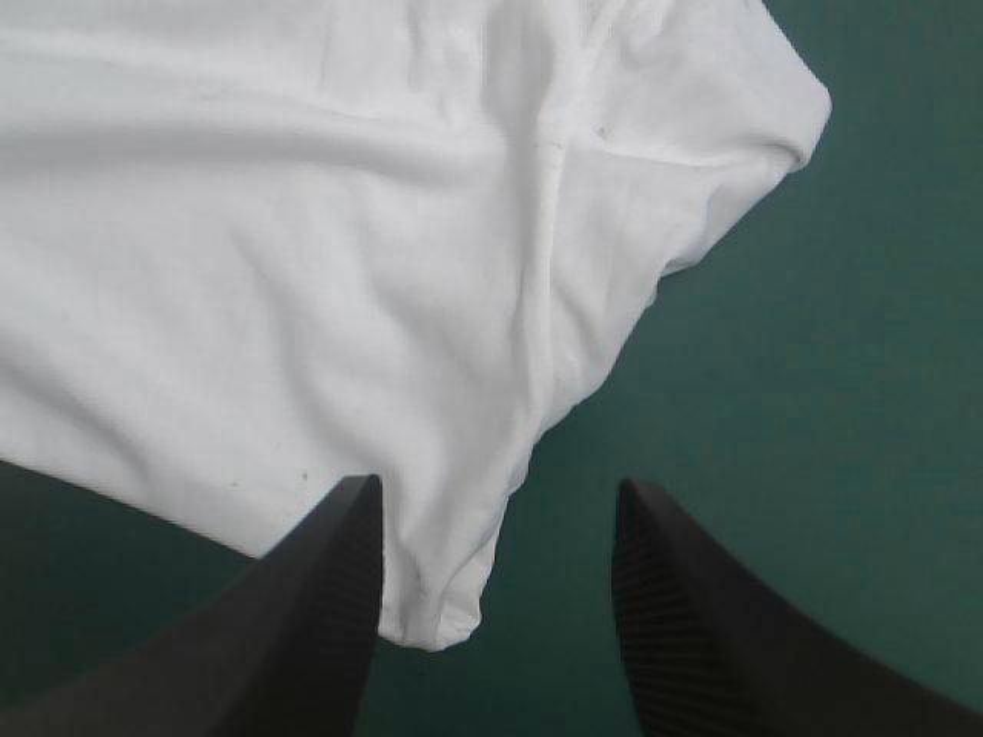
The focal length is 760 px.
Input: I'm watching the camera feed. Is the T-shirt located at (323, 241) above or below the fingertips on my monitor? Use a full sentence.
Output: In the camera image, the T-shirt located at (323, 241) is above the fingertips.
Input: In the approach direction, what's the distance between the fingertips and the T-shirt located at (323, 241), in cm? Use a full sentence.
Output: For the fingertips to be even with the T-shirt located at (323, 241), the arm must advance 18.8 cm.
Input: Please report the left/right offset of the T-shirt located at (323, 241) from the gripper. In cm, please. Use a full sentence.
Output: Relative to the jaws, the side-to-side position of the T-shirt located at (323, 241) is 6.7 cm to the left.
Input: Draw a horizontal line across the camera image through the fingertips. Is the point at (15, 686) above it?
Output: No.
